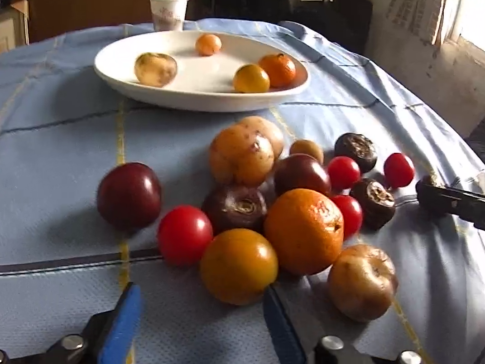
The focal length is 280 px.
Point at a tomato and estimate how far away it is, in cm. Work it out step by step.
Position in the image: (184, 235)
Opposite edges: (166, 261), (199, 208)
Span in pixels = sqrt((199 - 166)^2 + (261 - 208)^2) = 62 px
Actual span ≈ 3.3 cm
Depth = focal length * actual span / span in pixels = 280 * 3.3 / 62 = 14.9 cm
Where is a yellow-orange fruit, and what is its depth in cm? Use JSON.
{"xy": [238, 266], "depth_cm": 12.2}
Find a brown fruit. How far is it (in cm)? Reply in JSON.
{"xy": [363, 282], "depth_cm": 12.0}
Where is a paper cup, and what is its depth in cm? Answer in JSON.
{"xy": [168, 12], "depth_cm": 40.8}
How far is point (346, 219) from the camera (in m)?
0.16
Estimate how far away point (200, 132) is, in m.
0.24
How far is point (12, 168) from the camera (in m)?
0.20
